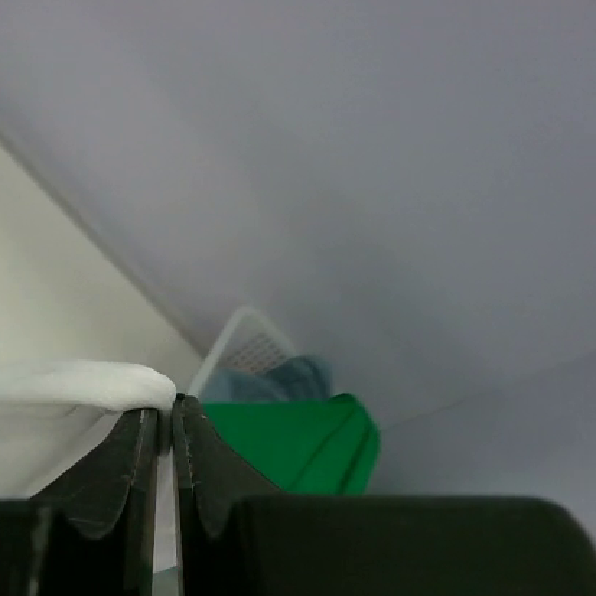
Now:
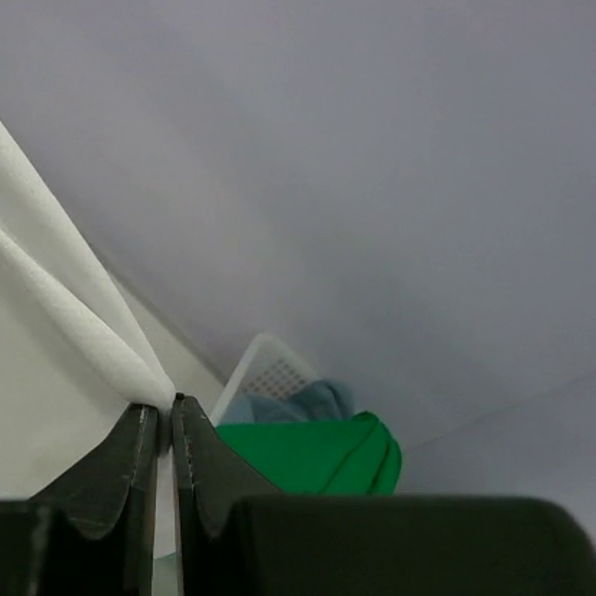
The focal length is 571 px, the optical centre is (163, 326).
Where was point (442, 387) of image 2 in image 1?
[422, 368]
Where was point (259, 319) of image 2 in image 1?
[240, 292]
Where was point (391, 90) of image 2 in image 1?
[394, 57]
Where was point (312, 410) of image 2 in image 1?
[291, 387]
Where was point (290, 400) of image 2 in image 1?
[269, 376]
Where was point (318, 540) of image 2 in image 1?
on the gripper
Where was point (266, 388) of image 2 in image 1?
[244, 363]
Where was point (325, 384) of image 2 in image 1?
[305, 360]
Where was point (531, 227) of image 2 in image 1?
[527, 211]
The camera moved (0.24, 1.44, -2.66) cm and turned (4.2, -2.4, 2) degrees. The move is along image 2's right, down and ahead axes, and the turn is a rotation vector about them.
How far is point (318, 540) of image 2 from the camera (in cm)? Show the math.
Match in image 1: it moves with the camera, so can't triangulate
Depth ≈ 3.1 cm
